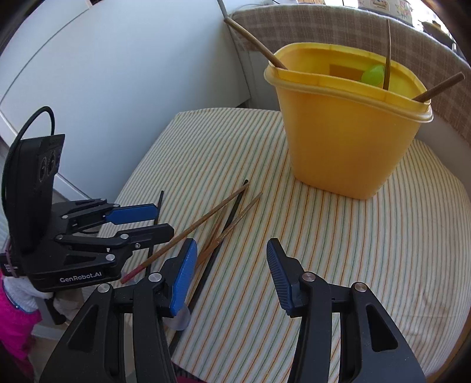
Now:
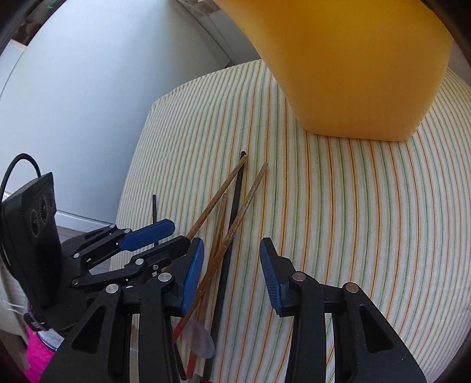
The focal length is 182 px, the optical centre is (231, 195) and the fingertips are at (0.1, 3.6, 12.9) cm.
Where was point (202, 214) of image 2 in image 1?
[203, 216]
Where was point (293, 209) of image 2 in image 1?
[272, 228]
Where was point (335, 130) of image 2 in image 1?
[316, 181]
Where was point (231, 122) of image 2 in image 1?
[242, 155]
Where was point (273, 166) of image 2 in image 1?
[265, 195]
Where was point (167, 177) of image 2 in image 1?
[178, 180]
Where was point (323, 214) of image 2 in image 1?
[292, 237]
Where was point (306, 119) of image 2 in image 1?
[297, 169]
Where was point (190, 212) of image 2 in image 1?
[192, 213]
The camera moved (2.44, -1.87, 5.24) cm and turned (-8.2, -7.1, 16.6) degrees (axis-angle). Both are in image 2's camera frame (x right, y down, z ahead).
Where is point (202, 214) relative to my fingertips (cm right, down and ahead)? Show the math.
In image 1: (203, 216)
Lens distortion: small
Without the rotation = (203, 216) rotated by (8.2, 7.1, -16.6) degrees = (229, 194)
Shift in x = 229 - 202 = 27 px
Pixels from centre = 229 - 231 = -2 px
Depth = (focal length * move right - pixels from centre * move ahead) / shift = (182 * 2.44 - (-2) * 5.24) / 27 = (444.08 - (-10.48)) / 27 = 454.56 / 27 = 16.8 cm
Right of the camera = (x - centre x) * depth / focal length = (202 - 231) * 16.8 / 182 = -2.7 cm
Down from the camera = (y - centre y) * depth / focal length = (214 - 195) * 16.8 / 182 = 1.8 cm
From the fingertips = (right, down, depth) - fingertips = (-2.7, 1.8, 16.8) - (0.1, 3.6, 12.9) = (-2.8, -1.8, 3.9) cm
If I closed now, would that point be between the fingertips? no
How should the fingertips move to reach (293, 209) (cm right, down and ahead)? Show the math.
In image 1: (272, 228)
Lens distortion: small
Without the rotation = (272, 228) rotated by (8.2, 7.1, -16.6) degrees = (300, 186)
Shift in y = 186 - 209 = -23 px
Pixels from centre = 186 - 195 = -9 px
Depth = (focal length * move down - pixels from centre * move ahead) / shift = (182 * (-1.87) - (-9) * 5.24) / (-23) = (-340.34 - (-47.16)) / (-23) = -293.18 / (-23) = 12.7 cm
Right of the camera: about 4.5 cm
Down from the camera: about 1.0 cm
From the fingertips = (right, down, depth) - fingertips = (4.5, 1.0, 12.7) - (0.1, 3.6, 12.9) = (4.4, -2.6, -0.2) cm
If I closed now, would that point be between the fingertips? no
